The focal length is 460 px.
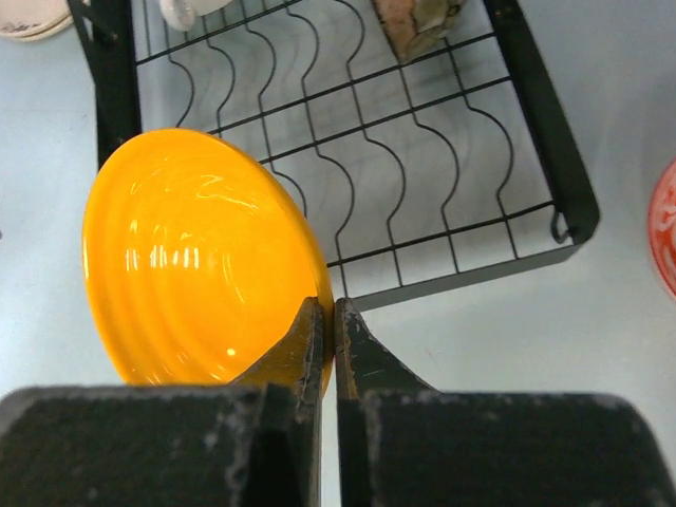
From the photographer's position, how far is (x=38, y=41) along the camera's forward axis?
0.45m

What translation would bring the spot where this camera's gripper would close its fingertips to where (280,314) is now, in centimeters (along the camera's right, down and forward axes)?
(-1.9, 0.5, 2.2)

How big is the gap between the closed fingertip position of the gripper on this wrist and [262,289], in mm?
37

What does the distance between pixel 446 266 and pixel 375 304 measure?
5.1 cm

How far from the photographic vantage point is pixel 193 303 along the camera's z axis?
19.2 centimetres

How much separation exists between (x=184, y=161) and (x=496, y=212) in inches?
7.56

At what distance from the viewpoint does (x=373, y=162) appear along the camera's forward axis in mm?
308

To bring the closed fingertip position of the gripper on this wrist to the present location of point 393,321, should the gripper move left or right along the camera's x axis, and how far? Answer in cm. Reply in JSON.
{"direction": "right", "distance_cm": 4.0}

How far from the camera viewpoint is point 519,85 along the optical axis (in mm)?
291

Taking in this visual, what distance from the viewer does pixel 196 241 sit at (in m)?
0.19

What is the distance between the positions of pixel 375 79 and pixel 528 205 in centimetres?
13.7

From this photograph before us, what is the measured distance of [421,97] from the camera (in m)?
0.31

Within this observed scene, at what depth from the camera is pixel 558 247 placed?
26.1 cm

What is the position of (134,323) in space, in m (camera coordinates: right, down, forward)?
(-0.088, 0.031, 0.195)

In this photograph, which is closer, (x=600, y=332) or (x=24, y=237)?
(x=600, y=332)

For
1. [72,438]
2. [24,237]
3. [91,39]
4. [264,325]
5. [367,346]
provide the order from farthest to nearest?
[24,237] → [91,39] → [264,325] → [367,346] → [72,438]

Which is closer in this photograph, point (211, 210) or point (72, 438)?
point (72, 438)

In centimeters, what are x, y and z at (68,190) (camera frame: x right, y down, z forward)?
(-24.1, -5.6, 39.9)

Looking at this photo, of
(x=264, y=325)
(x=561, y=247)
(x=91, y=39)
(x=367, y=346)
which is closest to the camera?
(x=367, y=346)

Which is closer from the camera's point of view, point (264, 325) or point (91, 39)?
point (264, 325)

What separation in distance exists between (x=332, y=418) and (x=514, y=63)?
0.27m

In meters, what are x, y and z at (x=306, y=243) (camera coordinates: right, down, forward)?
(-0.009, -0.003, 0.136)

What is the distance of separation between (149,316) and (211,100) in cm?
21.6

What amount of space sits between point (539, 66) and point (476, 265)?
11.8cm

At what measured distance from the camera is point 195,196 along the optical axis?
17.6 cm

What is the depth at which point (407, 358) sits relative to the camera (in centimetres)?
29.5

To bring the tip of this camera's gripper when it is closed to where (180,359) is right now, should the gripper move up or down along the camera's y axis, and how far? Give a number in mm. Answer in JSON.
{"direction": "down", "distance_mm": 28}
